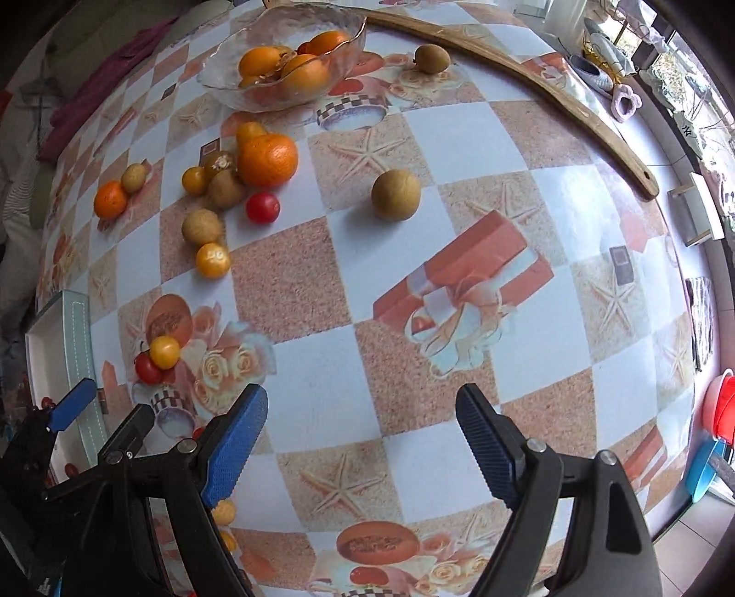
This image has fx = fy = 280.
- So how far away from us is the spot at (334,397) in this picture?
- Around 14.7 centimetres.
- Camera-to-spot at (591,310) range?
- Around 12.9 centimetres.
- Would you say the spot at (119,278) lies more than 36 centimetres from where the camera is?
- No.
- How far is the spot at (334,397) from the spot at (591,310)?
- Around 16.1 centimetres.
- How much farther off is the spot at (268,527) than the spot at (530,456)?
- Around 8.3 centimetres.
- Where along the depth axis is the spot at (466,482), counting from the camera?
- Around 13.3 centimetres.
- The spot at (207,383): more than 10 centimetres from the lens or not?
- Yes.
